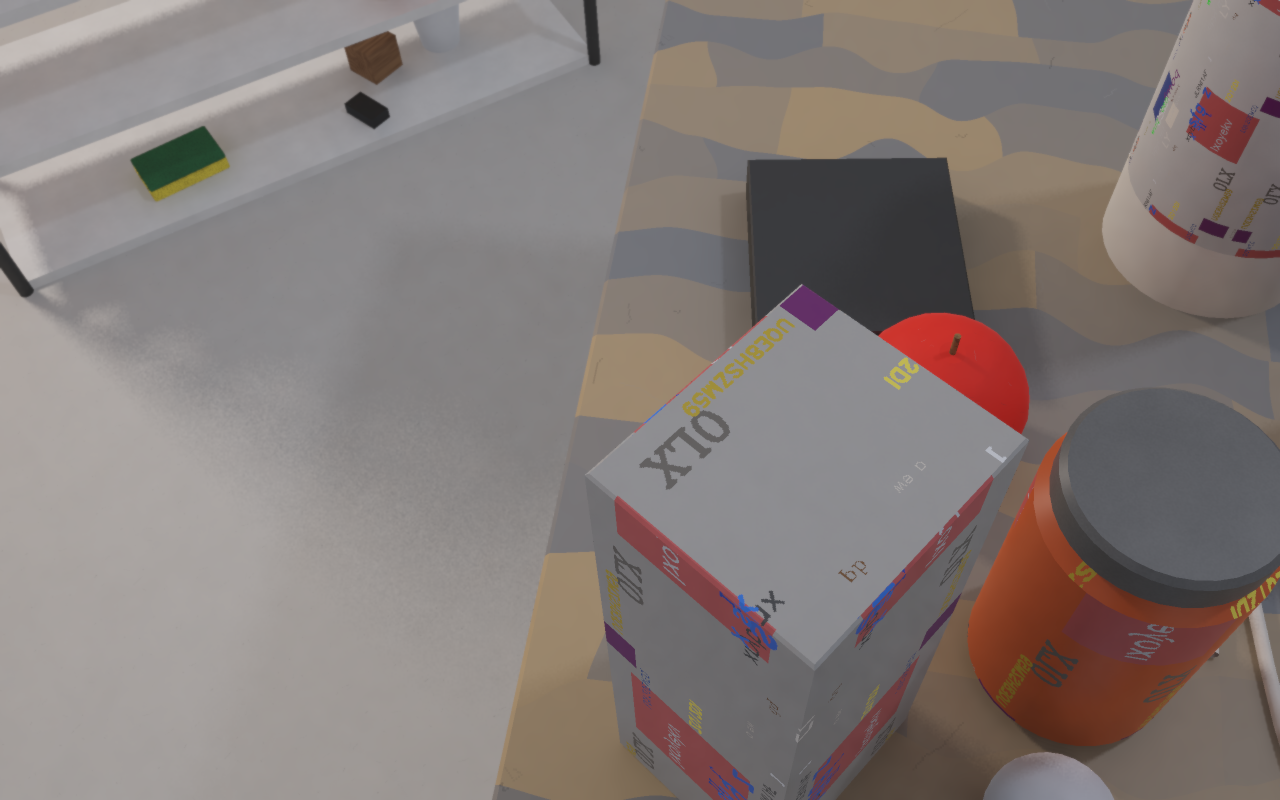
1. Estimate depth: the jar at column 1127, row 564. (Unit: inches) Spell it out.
Thirteen inches.
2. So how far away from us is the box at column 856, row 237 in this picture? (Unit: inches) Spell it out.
Twenty-one inches.
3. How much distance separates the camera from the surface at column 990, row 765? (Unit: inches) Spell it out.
Seventeen inches.
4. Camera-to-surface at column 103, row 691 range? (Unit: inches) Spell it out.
Forty-eight inches.
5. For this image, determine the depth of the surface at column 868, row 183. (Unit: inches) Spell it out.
Twenty-two inches.
